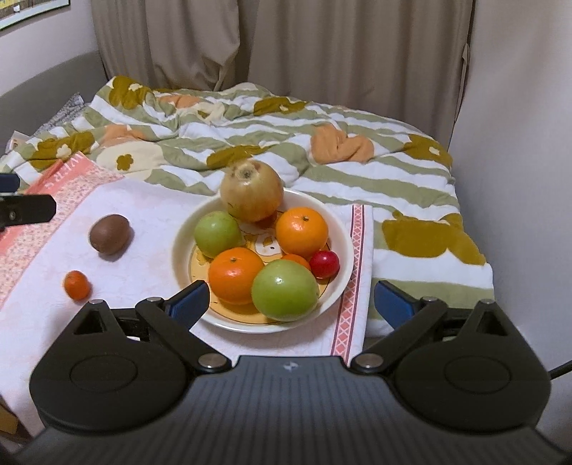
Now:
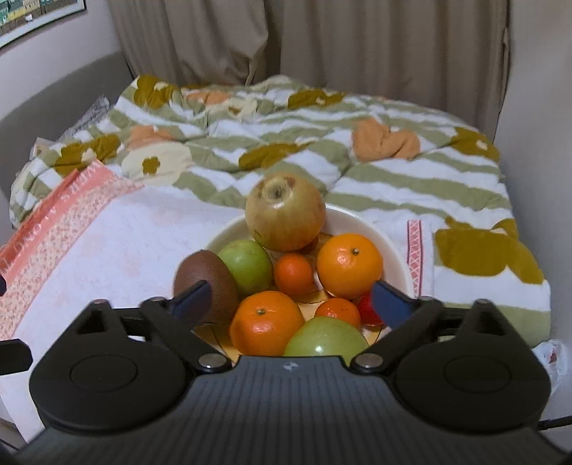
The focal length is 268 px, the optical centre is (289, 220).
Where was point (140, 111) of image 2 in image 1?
[114, 110]
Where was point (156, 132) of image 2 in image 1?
[129, 132]
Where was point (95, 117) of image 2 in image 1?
[69, 114]
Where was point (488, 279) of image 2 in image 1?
[429, 260]
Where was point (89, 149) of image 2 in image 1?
[64, 145]
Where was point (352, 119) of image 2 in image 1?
[312, 125]
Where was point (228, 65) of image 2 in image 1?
[199, 71]
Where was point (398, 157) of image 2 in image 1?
[353, 160]
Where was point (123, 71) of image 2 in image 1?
[98, 71]
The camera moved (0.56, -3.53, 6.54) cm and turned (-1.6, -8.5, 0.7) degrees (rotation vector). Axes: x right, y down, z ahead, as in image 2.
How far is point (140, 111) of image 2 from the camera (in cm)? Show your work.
Match in image 1: (114, 110)
Lens distortion: too large to triangulate
Estimated depth: about 98.4 cm
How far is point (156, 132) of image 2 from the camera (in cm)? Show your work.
Match in image 1: (129, 132)
Lens distortion: too large to triangulate
Estimated depth: about 88.4 cm
